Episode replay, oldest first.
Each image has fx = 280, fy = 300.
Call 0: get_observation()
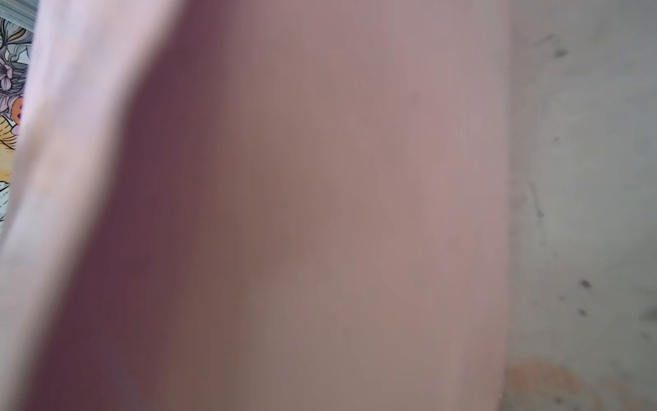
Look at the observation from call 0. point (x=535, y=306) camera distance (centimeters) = 7
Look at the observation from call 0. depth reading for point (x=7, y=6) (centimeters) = 47
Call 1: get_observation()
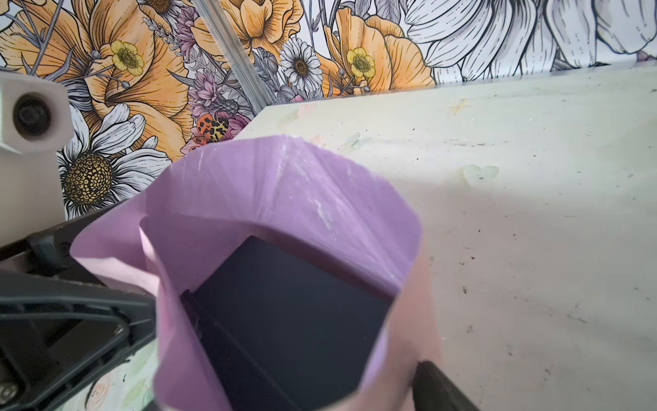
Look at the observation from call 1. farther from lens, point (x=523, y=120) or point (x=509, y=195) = point (x=523, y=120)
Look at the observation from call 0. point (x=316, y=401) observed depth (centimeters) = 6
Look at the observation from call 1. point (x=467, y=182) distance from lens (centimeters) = 31
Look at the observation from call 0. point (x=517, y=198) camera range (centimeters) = 7
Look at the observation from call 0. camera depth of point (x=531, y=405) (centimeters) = 6
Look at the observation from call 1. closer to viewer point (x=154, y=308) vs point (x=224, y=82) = point (x=154, y=308)
